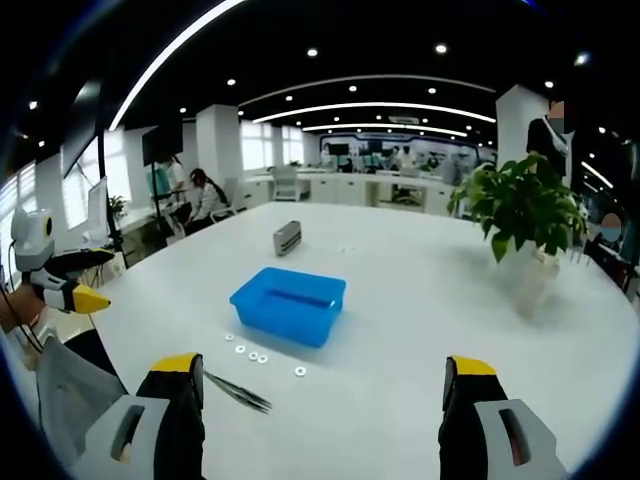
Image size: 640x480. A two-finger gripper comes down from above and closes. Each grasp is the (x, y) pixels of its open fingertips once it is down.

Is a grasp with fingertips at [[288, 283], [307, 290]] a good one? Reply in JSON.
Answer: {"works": false, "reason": "too_narrow"}

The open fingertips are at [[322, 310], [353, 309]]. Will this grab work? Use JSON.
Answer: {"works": true}

